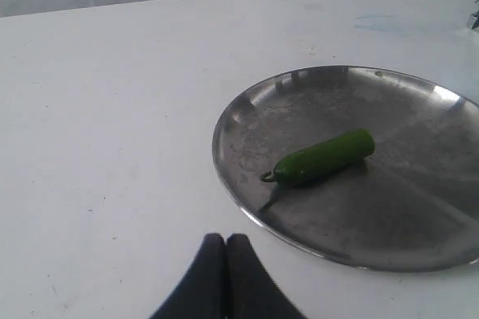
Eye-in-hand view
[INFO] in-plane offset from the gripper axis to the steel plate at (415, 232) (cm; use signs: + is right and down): [+13.2, +7.3]
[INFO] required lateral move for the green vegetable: right
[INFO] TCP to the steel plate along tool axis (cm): 13.9
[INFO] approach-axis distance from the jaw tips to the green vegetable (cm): 18.8
